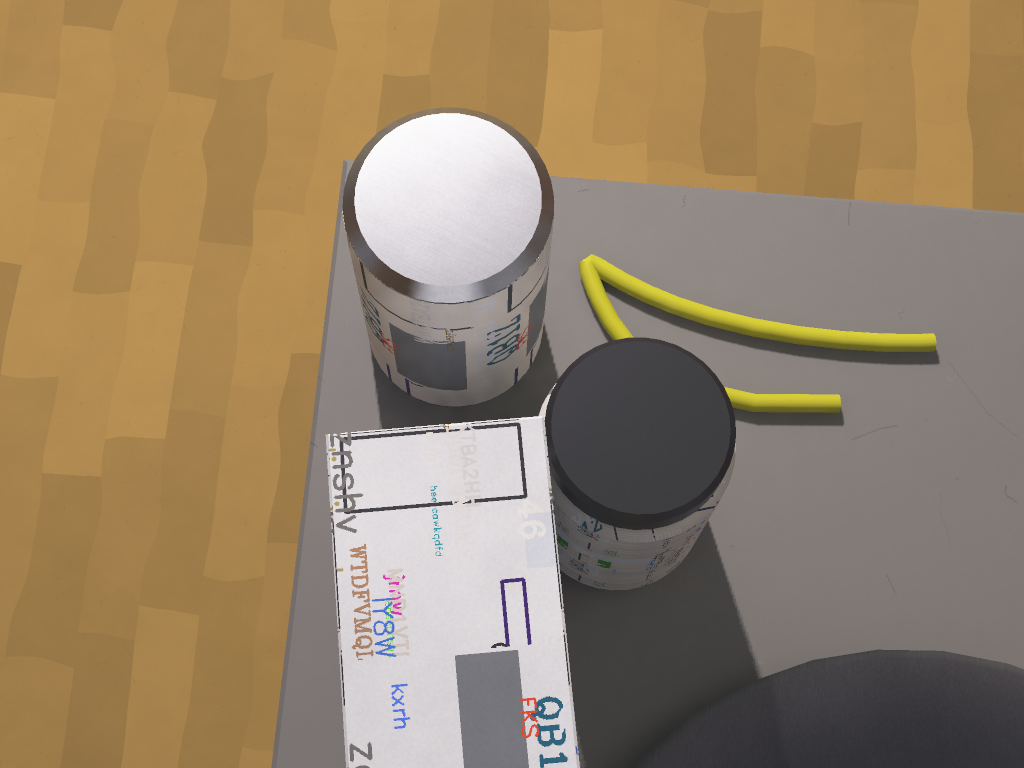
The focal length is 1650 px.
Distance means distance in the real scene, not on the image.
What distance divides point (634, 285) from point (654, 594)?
0.384ft

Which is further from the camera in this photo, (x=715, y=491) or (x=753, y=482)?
(x=753, y=482)

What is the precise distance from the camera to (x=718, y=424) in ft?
1.649

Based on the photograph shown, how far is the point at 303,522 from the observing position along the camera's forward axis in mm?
606

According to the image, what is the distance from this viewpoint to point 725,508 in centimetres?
60.9

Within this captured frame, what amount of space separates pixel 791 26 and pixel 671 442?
114.0 cm

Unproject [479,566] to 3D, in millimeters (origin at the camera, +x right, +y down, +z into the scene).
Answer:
(-9, 48, 438)

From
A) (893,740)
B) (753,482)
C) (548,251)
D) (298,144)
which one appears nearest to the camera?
(548,251)

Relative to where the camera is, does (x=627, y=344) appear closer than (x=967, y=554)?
Yes

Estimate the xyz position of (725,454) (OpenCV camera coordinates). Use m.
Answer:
(0.065, 0.021, 0.500)

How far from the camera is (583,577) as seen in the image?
0.583m

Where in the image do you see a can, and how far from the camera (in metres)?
[451,252], 0.506 metres

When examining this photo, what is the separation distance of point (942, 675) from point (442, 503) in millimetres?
225

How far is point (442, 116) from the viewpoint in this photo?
519 millimetres

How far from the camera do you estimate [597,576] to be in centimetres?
57.3

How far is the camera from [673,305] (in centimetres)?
62.5

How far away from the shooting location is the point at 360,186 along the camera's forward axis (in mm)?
512

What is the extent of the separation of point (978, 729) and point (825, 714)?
0.175ft
